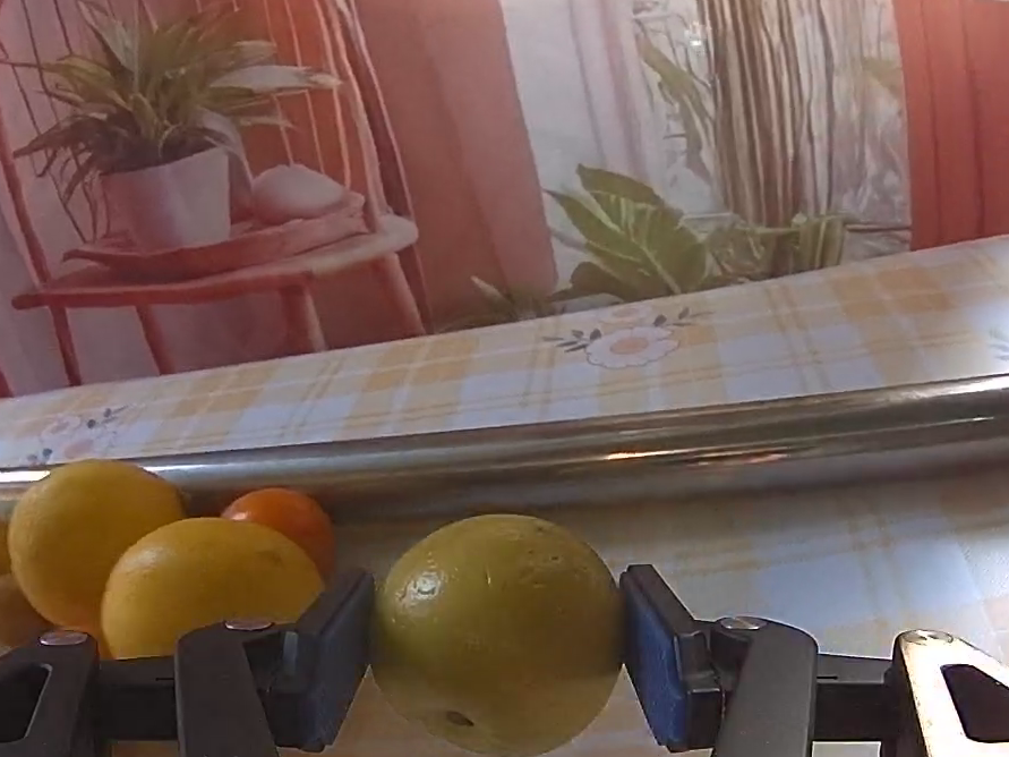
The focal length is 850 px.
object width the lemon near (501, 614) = 39 mm
